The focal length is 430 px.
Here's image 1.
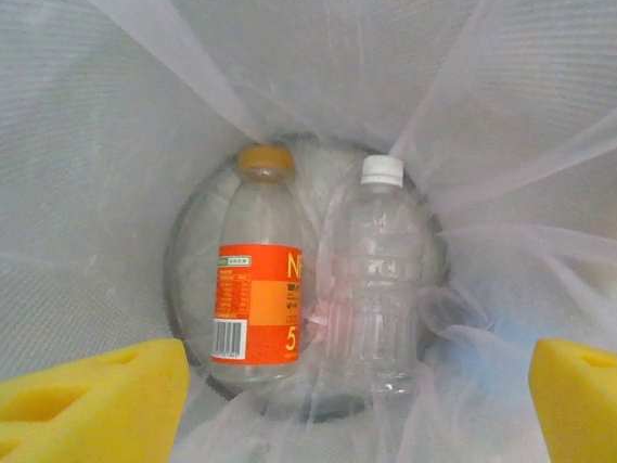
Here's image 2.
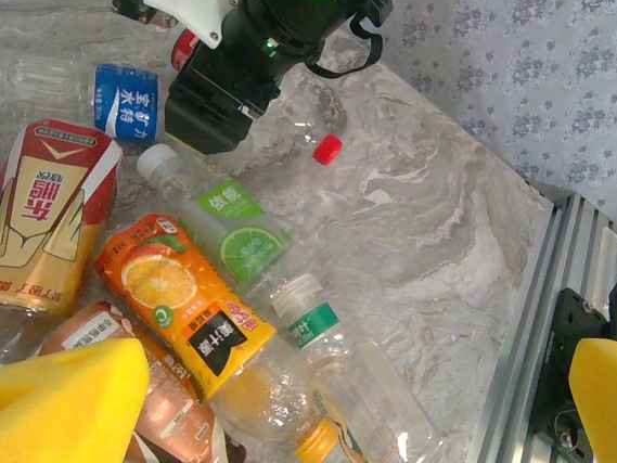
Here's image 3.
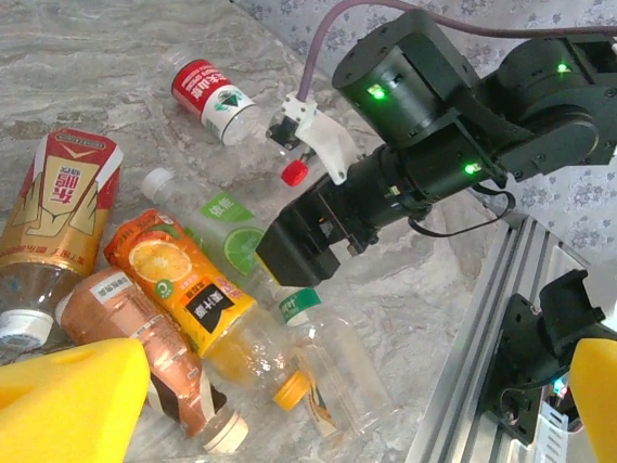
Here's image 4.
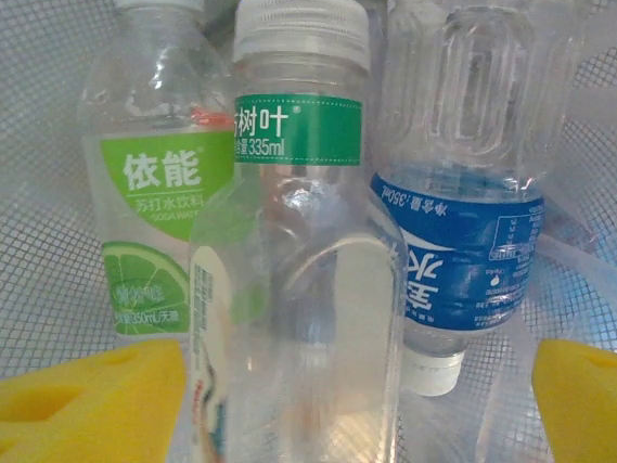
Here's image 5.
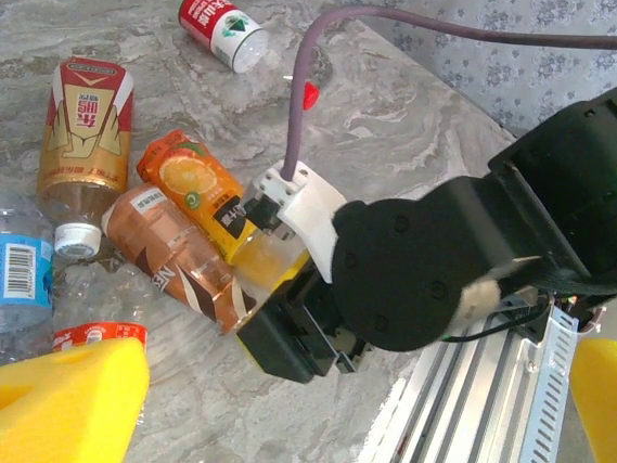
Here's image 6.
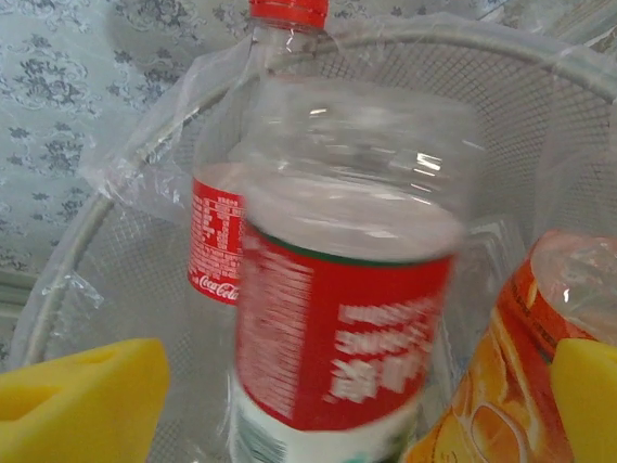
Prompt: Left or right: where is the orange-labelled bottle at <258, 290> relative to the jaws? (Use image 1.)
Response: left

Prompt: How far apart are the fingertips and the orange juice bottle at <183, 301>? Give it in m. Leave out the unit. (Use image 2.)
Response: 0.219

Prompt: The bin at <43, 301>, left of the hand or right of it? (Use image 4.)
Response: left

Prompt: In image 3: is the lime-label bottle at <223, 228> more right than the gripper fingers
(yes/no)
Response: no

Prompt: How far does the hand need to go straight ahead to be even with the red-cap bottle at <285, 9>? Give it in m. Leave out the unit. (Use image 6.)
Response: 0.107

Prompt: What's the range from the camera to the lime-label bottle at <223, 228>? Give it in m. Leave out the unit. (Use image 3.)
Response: 0.393

